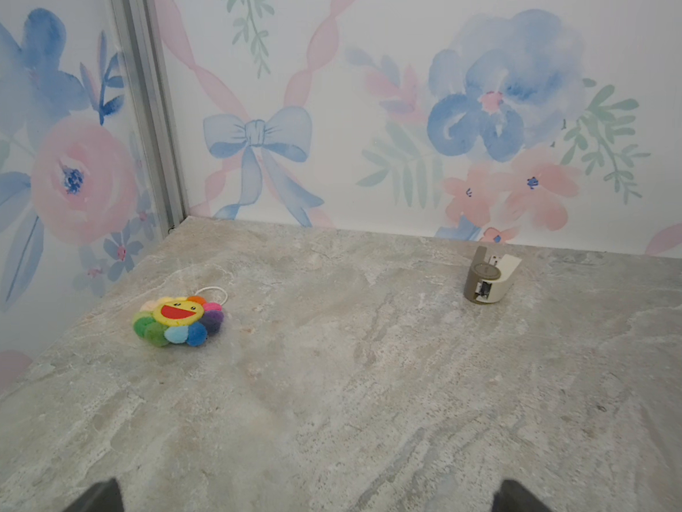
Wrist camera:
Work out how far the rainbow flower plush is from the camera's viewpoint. ~30.7 cm
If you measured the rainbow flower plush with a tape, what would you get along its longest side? ~6.9 cm
